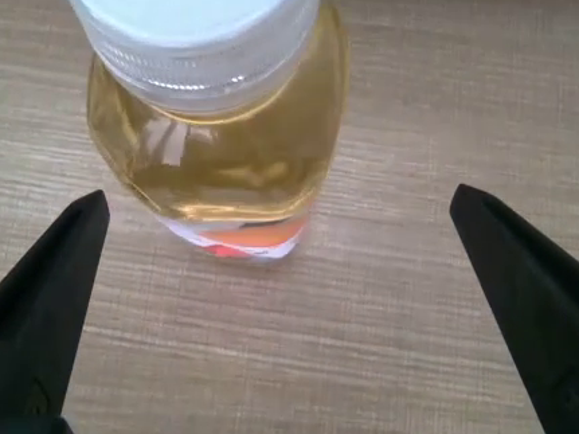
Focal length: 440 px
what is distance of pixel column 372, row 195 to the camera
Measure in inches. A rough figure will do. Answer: About 10 inches
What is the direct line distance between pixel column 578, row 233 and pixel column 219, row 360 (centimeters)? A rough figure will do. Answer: About 20 centimeters
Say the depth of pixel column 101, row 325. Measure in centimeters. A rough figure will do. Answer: About 22 centimeters
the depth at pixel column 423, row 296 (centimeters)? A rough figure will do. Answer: About 23 centimeters
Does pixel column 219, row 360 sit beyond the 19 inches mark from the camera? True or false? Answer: False
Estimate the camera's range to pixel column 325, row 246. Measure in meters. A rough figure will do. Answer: About 0.24 meters
